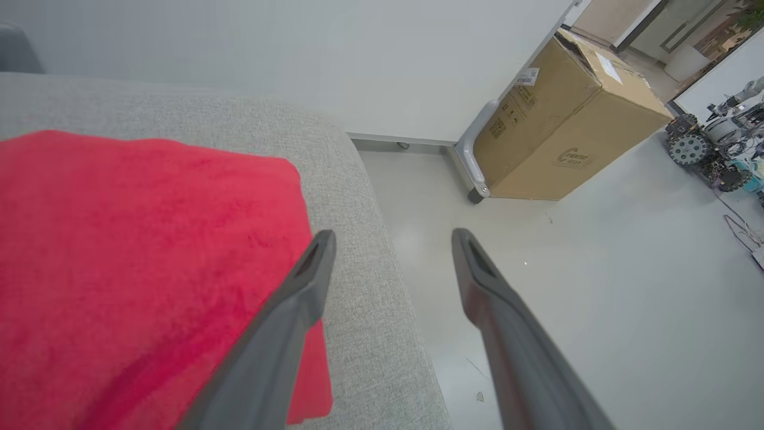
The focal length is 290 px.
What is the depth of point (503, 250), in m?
0.768
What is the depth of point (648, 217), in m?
1.079
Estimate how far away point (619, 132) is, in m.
0.737
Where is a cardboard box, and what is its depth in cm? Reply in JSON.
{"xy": [569, 121], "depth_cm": 66.9}
